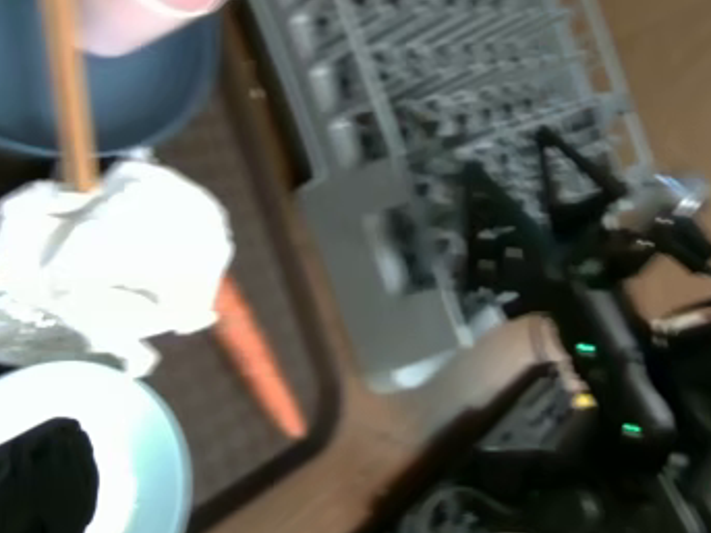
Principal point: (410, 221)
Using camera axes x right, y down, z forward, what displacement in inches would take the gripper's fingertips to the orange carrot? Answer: (-4.0, 1.4, 12.4)
